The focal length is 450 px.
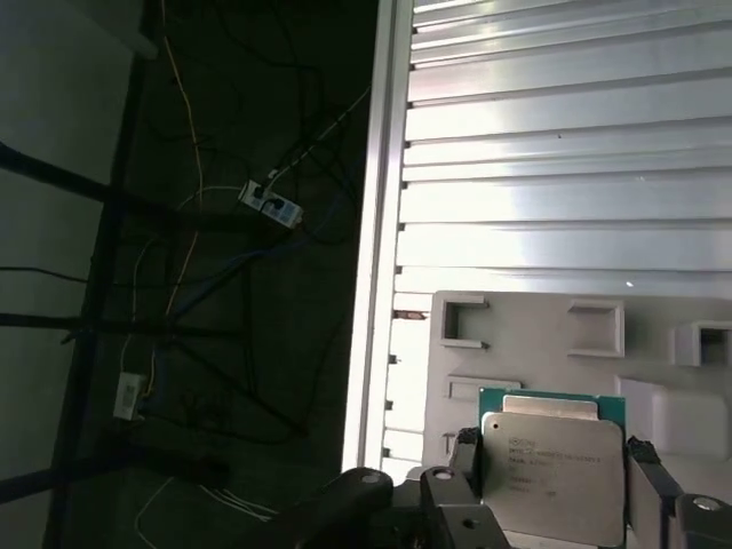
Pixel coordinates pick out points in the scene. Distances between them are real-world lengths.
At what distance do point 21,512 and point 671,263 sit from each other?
6.278 ft

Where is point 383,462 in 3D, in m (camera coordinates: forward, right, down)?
(0.386, 0.017, 0.153)

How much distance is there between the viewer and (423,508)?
0.109 meters

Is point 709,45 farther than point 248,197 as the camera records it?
No

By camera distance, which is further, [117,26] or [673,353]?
[117,26]

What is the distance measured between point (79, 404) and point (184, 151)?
0.961 meters

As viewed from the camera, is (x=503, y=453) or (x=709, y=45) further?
(x=709, y=45)

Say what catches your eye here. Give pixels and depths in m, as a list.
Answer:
- grey fixture plate [538,332]: 0.352 m
- cpu [555,482]: 0.137 m

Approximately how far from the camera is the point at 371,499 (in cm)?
10.7

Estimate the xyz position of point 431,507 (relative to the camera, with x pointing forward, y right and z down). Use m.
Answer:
(0.101, 0.015, 0.050)

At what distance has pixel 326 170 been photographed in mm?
1383

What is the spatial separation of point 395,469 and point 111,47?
1.871 metres

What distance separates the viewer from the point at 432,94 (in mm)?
421

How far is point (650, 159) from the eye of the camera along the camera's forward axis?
1.130ft

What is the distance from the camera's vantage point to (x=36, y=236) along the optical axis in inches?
53.41

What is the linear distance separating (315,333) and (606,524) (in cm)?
120.1

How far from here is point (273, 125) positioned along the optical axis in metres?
1.476

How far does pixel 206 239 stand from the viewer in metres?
1.503
